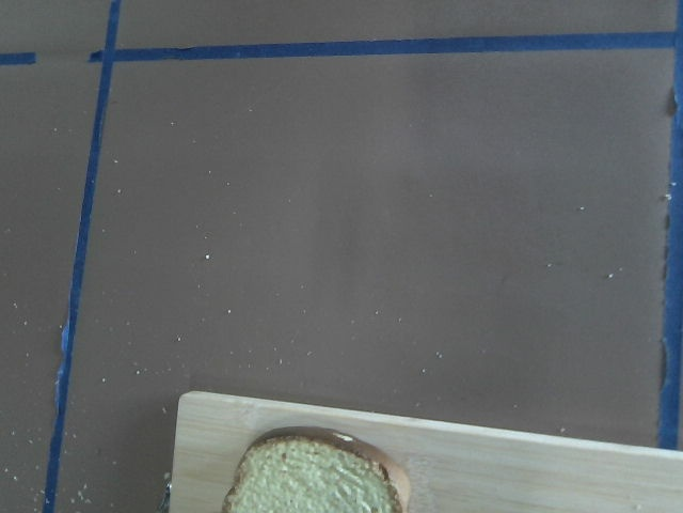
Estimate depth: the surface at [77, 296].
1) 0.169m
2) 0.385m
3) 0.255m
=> 2) 0.385m
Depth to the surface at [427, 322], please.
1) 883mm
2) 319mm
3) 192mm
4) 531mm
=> 2) 319mm
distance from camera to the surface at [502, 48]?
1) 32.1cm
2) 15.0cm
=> 1) 32.1cm
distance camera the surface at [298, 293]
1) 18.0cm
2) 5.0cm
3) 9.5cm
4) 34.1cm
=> 4) 34.1cm
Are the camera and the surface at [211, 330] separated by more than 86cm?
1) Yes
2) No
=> 2) No
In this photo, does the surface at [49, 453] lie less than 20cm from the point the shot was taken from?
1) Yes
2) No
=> 2) No
